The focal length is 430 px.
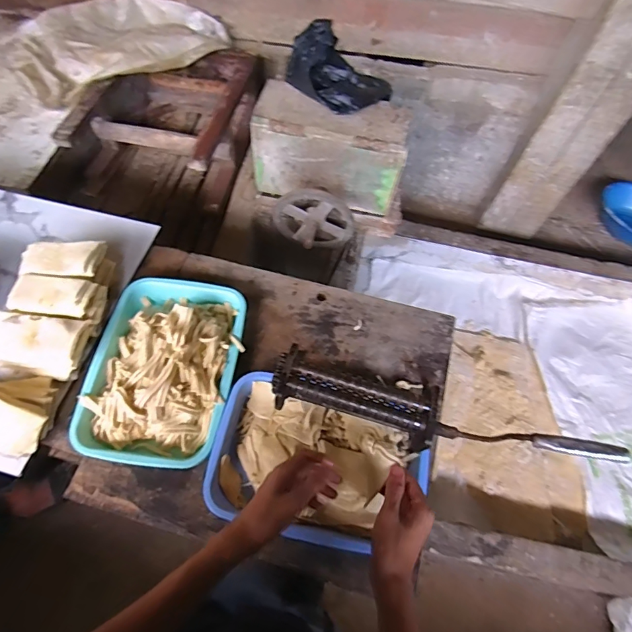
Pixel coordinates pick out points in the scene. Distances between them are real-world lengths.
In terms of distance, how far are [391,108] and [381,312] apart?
49.1 cm

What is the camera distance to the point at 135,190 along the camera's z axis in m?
1.41

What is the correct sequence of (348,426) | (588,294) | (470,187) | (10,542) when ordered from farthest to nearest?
1. (470,187)
2. (588,294)
3. (10,542)
4. (348,426)

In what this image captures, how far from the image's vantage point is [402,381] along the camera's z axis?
2.399 ft

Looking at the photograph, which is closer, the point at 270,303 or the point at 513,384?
the point at 270,303

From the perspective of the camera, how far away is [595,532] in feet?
4.56

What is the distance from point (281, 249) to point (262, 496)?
84.9cm

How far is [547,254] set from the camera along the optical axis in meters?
1.67

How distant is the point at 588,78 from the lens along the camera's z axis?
4.322ft

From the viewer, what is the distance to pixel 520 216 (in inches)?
71.39

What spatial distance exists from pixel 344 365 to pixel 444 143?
137.6cm

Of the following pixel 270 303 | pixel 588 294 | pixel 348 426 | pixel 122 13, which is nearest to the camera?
pixel 348 426

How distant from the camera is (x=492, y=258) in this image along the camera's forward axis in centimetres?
169.9

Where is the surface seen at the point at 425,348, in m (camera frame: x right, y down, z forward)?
(0.196, 0.057, 0.769)

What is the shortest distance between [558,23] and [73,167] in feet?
5.48

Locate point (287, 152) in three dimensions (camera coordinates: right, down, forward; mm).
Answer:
(-67, -389, 1020)

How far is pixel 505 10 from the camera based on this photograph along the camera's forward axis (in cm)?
142.0

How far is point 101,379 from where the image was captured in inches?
27.11

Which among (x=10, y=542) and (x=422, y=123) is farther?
(x=422, y=123)

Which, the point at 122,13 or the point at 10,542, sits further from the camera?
the point at 122,13

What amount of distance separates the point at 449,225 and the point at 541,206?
426mm

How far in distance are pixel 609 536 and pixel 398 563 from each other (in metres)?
1.33

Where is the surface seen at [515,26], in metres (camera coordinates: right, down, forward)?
(0.672, -0.976, 1.448)
